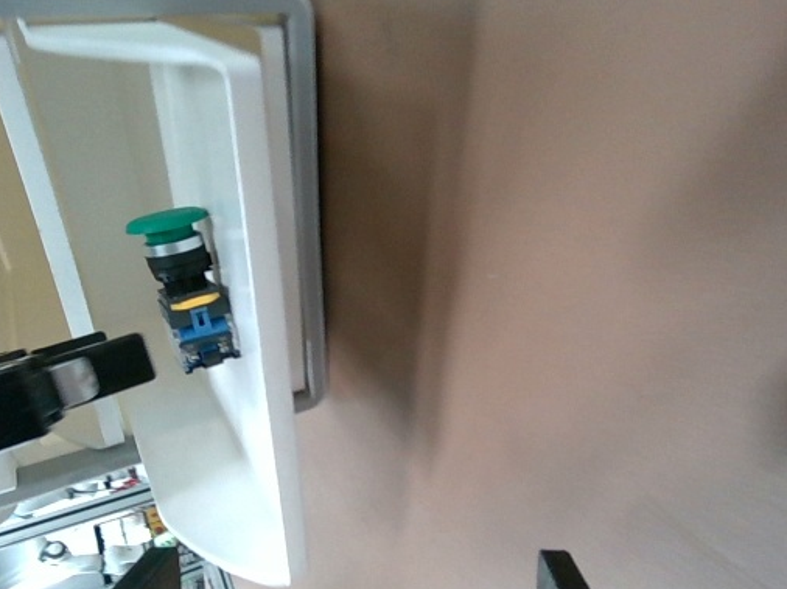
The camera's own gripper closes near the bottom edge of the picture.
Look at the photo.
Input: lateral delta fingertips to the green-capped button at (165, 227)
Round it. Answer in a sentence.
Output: For the fingers to line up with the green-capped button at (165, 227), the hand should shift 0.11 m to the left.
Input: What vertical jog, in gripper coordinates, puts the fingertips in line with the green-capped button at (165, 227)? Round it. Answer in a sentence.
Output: In the gripper frame, the vertical correction needed to align with the green-capped button at (165, 227) is 0.12 m up.
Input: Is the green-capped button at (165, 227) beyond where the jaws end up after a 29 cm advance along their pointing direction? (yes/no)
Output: No.
